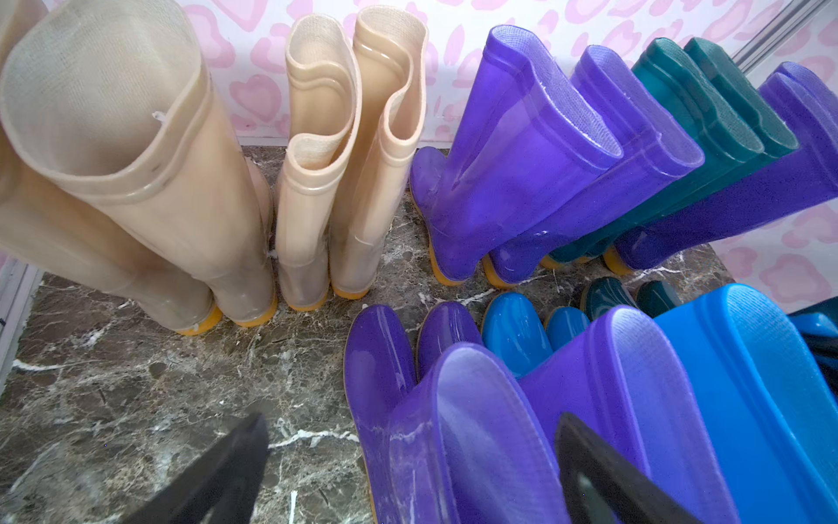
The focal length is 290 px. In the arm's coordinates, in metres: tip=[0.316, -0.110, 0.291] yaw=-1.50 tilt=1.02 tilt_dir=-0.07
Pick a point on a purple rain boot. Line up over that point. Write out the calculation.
Purple rain boot: at (534, 146)
Spot straight below the gripper: (354, 440)
Offset right in the image ≈ 0.112 m
Offset up in the image ≈ 0.192 m
Image right, in the arm's axes = (cos(yaw), sin(yaw)) = (cos(-1.50), sin(-1.50)) = (0.071, -0.997)
Image up, in the arm's axes = (-sin(yaw), cos(yaw)) = (0.997, 0.071)
Move = offset right × image right + offset up × image up = 0.112 × (0.071, -0.997) + 0.192 × (0.997, 0.071) = (0.199, -0.098) m
New position = tip + move = (0.316, -0.110) + (0.199, -0.098) = (0.515, -0.208) m
Distance to move = √(0.199² + (-0.098)²) = 0.222 m
Lined up already (within 0.02 m)? 0.222 ≥ 0.02, so no
